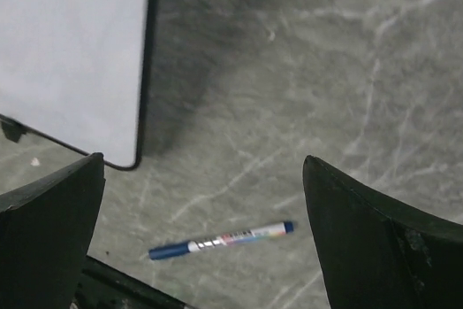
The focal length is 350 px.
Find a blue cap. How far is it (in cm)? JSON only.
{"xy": [169, 251], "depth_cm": 34.2}
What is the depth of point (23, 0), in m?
0.208
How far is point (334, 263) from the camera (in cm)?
11.1
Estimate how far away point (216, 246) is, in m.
0.343
